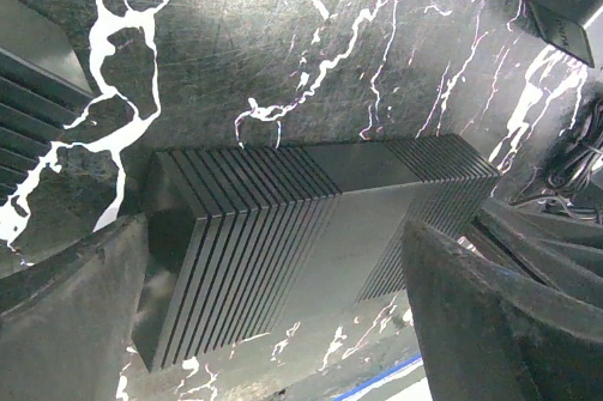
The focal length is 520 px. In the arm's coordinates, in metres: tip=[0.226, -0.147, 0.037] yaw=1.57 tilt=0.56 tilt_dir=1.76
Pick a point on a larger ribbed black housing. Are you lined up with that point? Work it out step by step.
Larger ribbed black housing: pixel (277, 220)
Spot straight below the gripper: (272, 228)
Offset right in the picture ≈ 0.001 m
Offset up in the picture ≈ 0.003 m
Picture right, in the arm's axes = (cos(yaw), sin(yaw)) = (cos(1.57), sin(1.57)) = (0.001, 1.000)
Picture up, in the arm's axes = (-sin(yaw), cos(yaw)) = (-1.000, 0.001)
Move = offset right × picture right + offset up × picture up = 0.001 × (0.001, 1.000) + 0.003 × (-1.000, 0.001) = (-0.003, 0.001) m
New position = tip + move = (0.226, -0.147) + (-0.003, 0.001) = (0.223, -0.146) m
Distance to move = √((-0.003)² + 0.001²) = 0.003 m
Lined up (within 0.02 m)? 0.003 < 0.02, so yes
